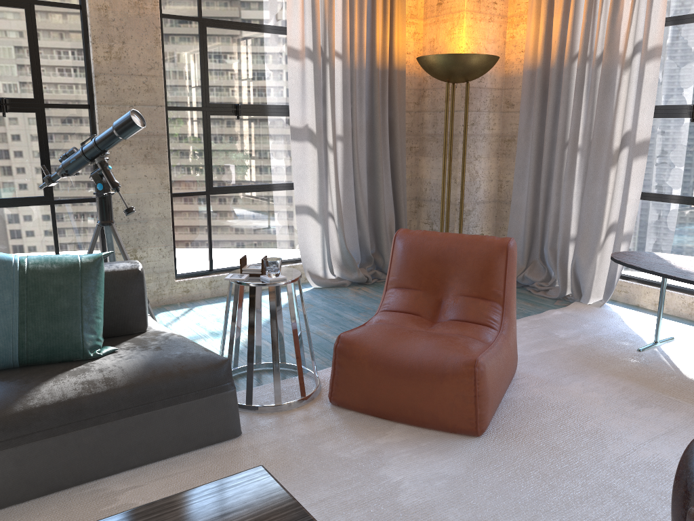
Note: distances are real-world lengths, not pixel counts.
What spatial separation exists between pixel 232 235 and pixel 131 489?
110 inches

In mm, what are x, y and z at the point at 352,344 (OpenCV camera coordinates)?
(27, 394, 2806)

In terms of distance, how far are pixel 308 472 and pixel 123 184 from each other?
2687 millimetres

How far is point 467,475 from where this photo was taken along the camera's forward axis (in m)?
2.33

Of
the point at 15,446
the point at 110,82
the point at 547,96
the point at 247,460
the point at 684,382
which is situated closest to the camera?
the point at 15,446

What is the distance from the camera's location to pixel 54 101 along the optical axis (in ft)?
12.8

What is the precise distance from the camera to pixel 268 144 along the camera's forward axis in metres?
4.83

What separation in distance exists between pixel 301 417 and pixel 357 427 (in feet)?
0.90

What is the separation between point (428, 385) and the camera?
263 cm

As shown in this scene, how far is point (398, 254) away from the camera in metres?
3.28

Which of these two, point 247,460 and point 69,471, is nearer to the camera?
point 69,471

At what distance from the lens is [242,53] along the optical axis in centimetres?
456

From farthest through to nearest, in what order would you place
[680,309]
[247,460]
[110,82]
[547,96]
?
[547,96] > [680,309] > [110,82] > [247,460]

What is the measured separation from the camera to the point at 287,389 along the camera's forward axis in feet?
10.1

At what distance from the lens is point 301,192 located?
4865mm

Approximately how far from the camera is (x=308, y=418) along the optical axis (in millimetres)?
2769

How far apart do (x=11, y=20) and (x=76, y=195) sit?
1132mm

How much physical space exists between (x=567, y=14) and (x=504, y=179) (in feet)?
4.79

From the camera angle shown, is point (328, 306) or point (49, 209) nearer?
point (49, 209)

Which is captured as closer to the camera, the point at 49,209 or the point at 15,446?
the point at 15,446

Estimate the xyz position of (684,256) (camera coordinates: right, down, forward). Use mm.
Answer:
(2106, -23, 3754)

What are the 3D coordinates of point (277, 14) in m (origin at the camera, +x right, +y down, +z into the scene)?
(-0.54, -1.91, 4.67)

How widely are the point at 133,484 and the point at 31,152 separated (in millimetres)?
2572
